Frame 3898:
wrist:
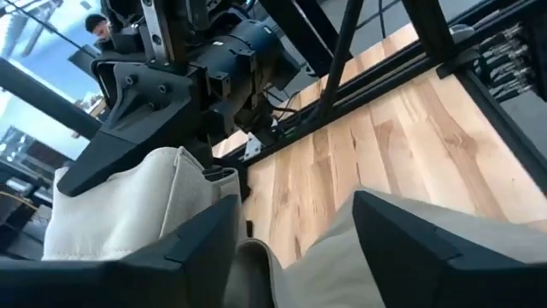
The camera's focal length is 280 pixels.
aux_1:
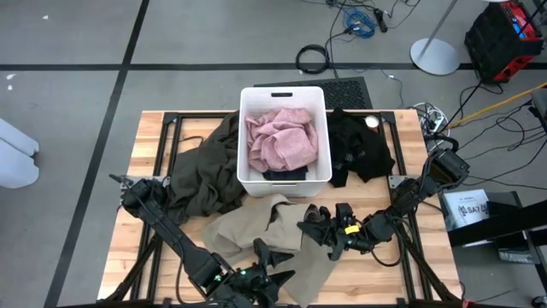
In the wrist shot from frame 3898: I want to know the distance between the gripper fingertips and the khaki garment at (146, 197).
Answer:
roughly 6.7 cm
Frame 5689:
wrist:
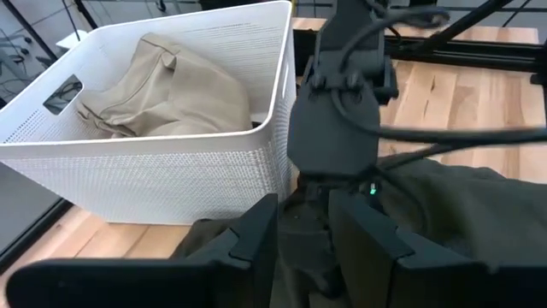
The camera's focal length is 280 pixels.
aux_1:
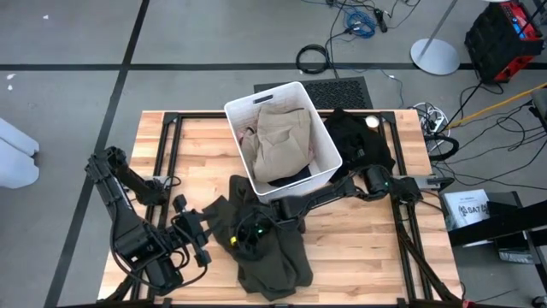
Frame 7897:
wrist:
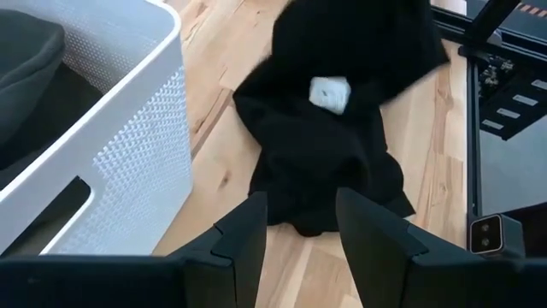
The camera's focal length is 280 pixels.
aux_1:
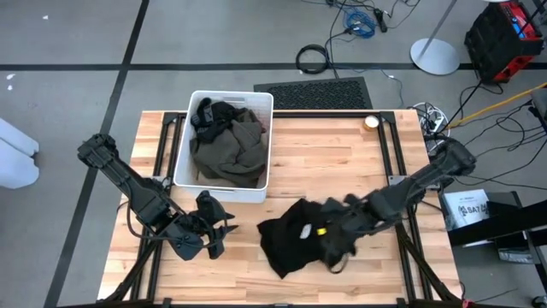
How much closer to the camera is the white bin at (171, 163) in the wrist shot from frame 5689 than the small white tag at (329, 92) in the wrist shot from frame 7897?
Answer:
7.5 cm
